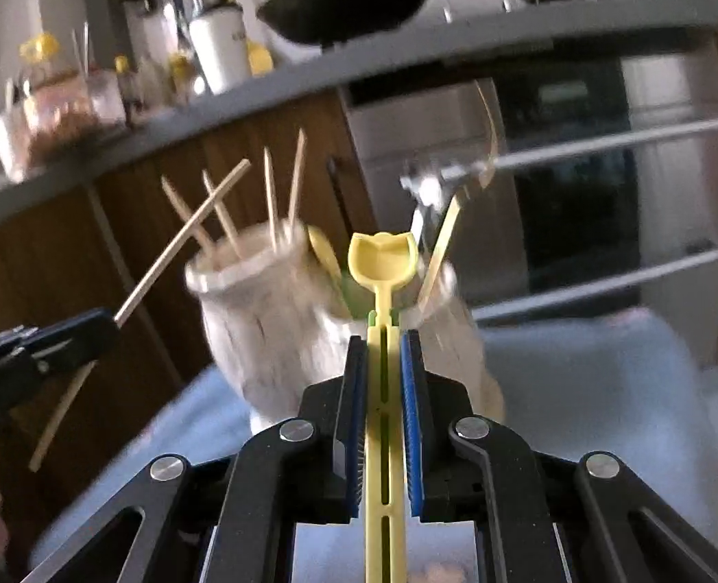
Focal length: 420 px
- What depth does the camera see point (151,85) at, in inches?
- The camera is 37.2 inches from point (151,85).
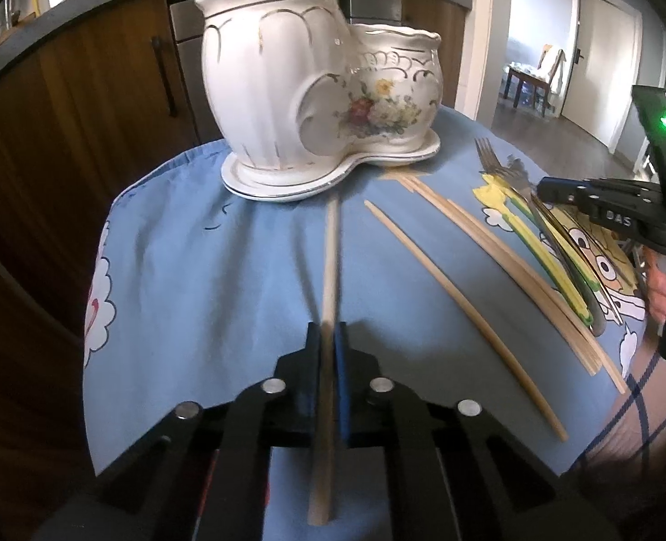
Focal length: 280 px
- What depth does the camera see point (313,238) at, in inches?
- The camera is 6.7 inches from point (313,238).
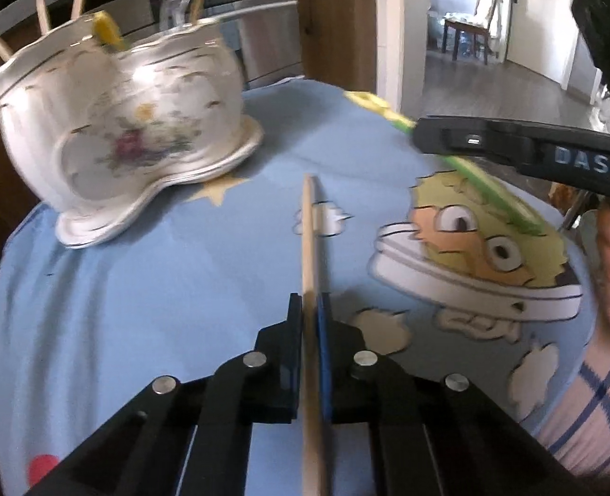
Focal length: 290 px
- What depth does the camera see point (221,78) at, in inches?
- The camera is 6.1 inches from point (221,78).
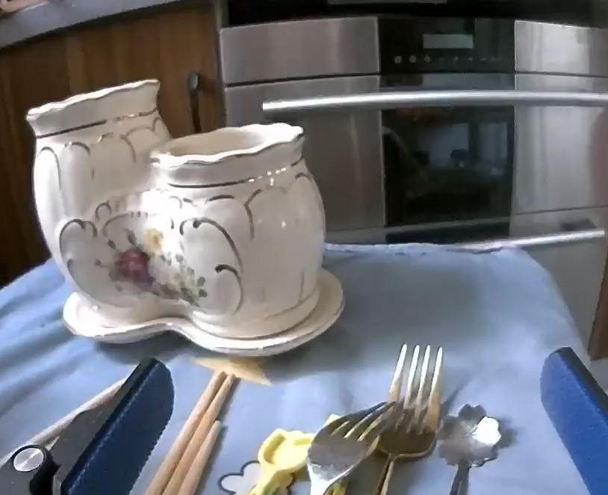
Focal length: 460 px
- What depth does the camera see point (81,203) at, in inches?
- The camera is 8.8 inches from point (81,203).
